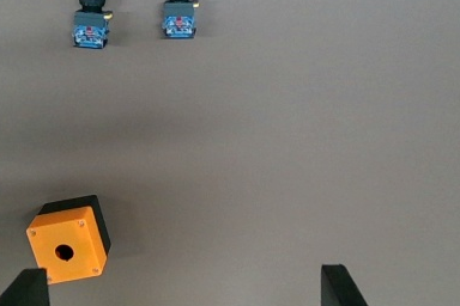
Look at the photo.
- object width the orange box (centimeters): 9.0
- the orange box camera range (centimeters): 53.9
